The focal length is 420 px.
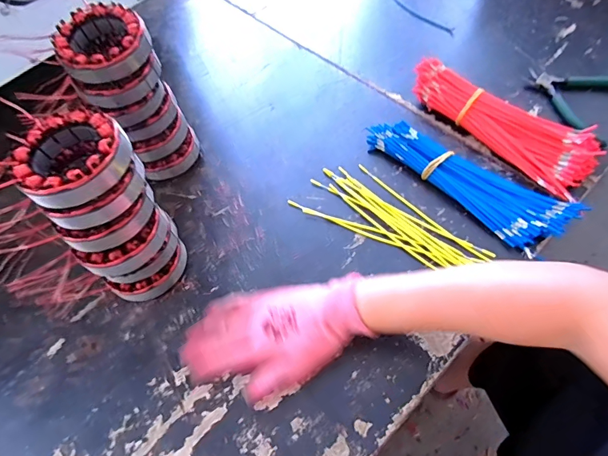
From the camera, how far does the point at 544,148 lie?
47.8 cm

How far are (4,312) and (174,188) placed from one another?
231 mm

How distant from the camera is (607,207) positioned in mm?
988

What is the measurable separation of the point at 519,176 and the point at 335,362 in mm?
312

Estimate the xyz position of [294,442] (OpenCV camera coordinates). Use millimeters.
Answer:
(-8, 195, 378)

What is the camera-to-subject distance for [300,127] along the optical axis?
582 mm

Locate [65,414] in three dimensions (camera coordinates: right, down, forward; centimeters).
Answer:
(-23.2, 18.3, 42.7)

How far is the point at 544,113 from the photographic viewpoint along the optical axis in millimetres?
535

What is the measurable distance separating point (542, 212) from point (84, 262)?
47.5cm

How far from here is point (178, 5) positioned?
0.76 meters

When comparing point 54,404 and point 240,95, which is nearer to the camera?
point 54,404

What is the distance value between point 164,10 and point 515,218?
0.68 meters

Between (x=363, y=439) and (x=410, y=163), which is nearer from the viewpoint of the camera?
(x=363, y=439)

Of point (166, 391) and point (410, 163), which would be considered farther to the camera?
point (410, 163)

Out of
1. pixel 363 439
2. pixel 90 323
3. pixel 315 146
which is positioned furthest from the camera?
pixel 315 146

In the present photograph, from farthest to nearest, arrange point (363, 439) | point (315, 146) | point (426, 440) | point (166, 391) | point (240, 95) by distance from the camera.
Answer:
point (426, 440)
point (240, 95)
point (315, 146)
point (166, 391)
point (363, 439)

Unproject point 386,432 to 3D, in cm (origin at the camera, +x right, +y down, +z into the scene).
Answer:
(7.5, 18.5, 36.9)

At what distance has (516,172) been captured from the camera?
489 mm

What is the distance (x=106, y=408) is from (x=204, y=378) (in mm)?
98

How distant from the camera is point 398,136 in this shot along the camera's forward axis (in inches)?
20.57

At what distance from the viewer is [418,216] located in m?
0.48

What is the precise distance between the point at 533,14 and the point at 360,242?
1.603 ft

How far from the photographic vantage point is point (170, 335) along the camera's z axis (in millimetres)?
455
